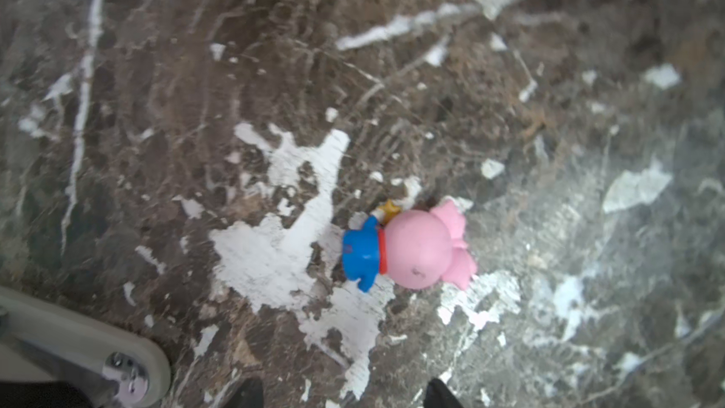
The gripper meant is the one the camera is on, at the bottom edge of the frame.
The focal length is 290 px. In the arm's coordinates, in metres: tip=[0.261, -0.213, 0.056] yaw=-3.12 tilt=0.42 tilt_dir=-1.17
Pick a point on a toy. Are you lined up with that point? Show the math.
Toy: pixel (417, 250)
Where the gripper would land: (357, 335)
Error right in the picture ≈ 0.025 m
Error up in the picture ≈ 0.043 m
Picture right, in the arm's axes = (cos(yaw), sin(yaw)) = (cos(-3.12), sin(-3.12)) = (-1.000, -0.022)
Picture up, in the arm's axes = (-sin(yaw), cos(yaw)) = (0.022, -1.000)
Move = error right × picture right + error up × picture up = 0.025 × (-1.000, -0.022) + 0.043 × (0.022, -1.000) = (-0.024, -0.044) m
New position = tip + move = (0.261, -0.213) + (-0.024, -0.044) = (0.237, -0.257) m
Distance to move = √((-0.024)² + (-0.044)²) = 0.050 m
Lined up (within 0.02 m)? 0.050 ≥ 0.02, so no
